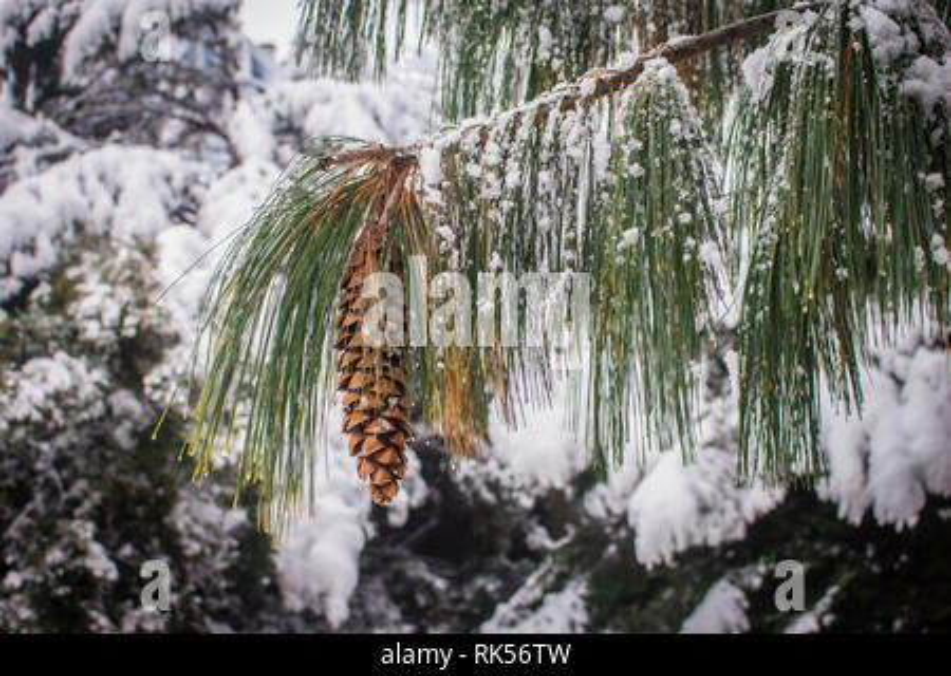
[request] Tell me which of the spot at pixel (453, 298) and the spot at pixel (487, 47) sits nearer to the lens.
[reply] The spot at pixel (453, 298).
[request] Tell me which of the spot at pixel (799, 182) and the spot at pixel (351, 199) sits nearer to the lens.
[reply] The spot at pixel (799, 182).
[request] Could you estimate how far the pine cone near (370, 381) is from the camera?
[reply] About 562 mm.
